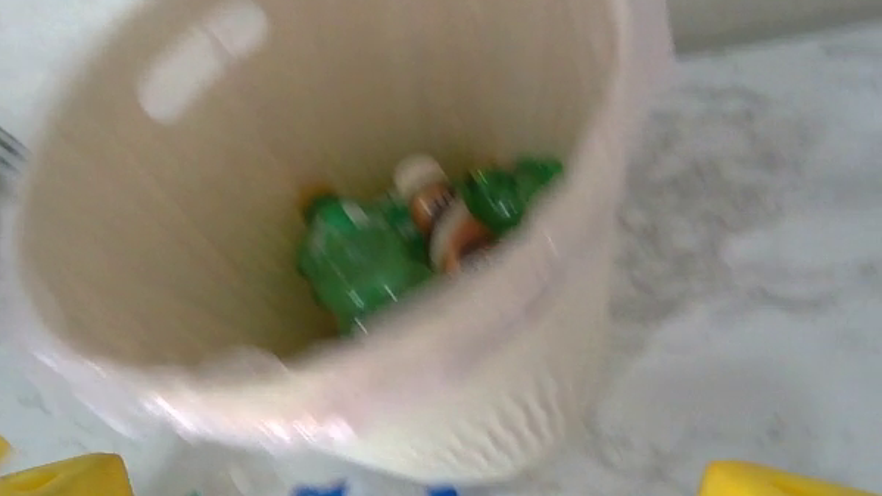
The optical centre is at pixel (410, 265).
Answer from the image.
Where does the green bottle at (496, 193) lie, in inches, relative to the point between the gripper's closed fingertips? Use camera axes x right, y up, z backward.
(2.1, 3.2, -10.7)

